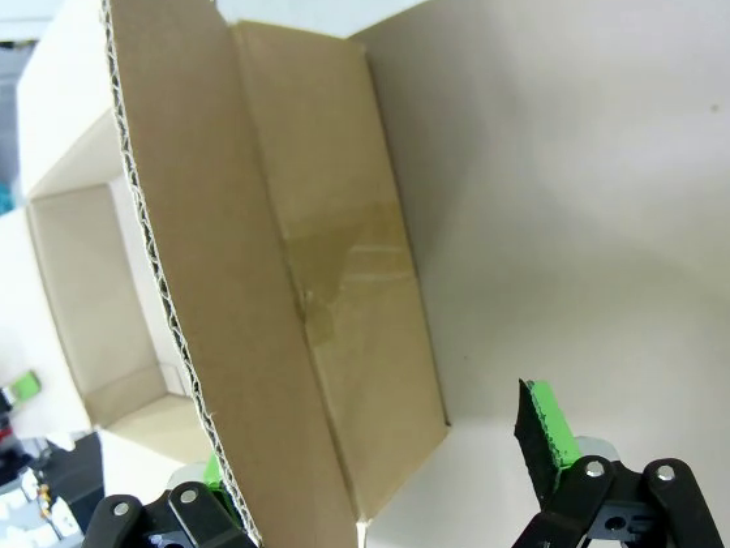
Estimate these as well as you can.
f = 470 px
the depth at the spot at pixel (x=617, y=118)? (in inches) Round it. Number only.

8

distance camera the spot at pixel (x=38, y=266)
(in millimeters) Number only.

392

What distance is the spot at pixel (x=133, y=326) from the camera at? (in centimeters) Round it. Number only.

47

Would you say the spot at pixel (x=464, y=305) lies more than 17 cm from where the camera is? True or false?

true

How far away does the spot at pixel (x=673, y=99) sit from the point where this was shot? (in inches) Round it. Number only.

7

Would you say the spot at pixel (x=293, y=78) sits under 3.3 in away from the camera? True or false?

false

